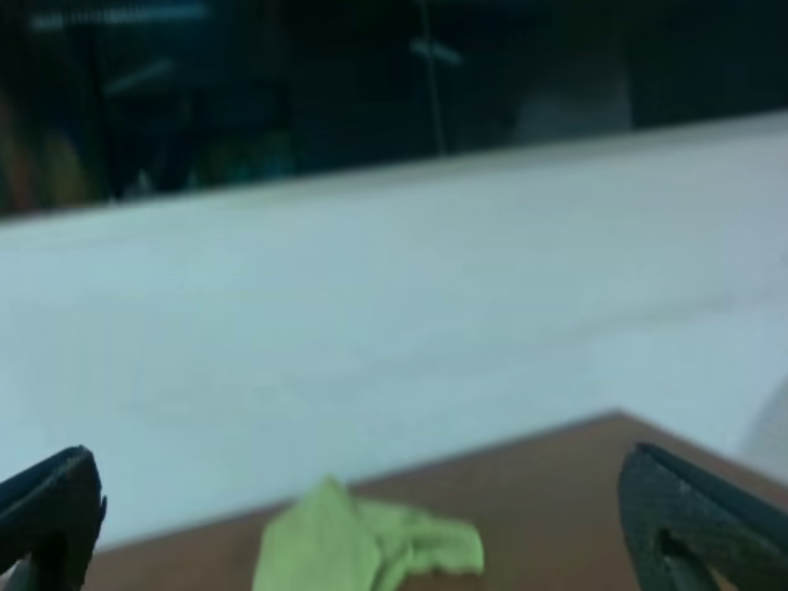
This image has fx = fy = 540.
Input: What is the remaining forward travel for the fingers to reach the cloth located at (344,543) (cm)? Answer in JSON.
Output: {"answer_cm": 26.9}
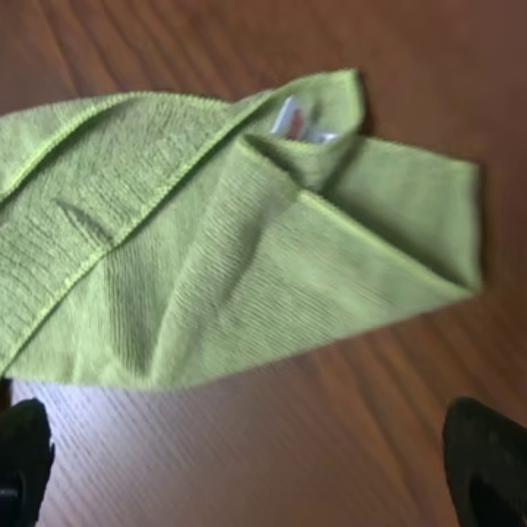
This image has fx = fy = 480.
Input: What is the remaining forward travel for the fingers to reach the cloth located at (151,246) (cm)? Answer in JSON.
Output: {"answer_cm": 15.1}
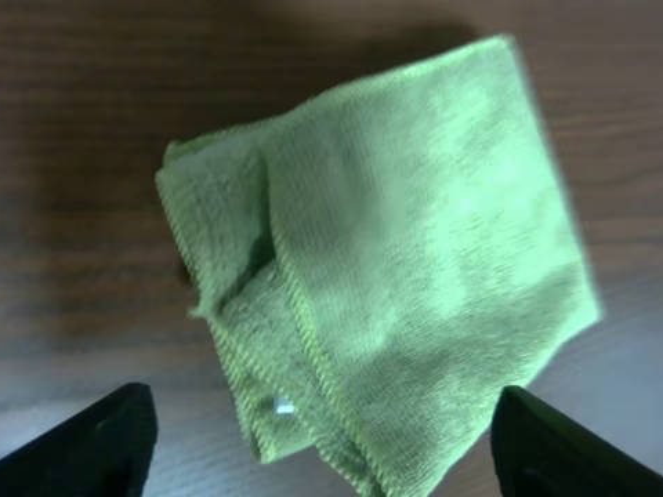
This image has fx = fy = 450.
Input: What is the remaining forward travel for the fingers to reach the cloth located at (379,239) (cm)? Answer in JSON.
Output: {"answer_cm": 5.9}
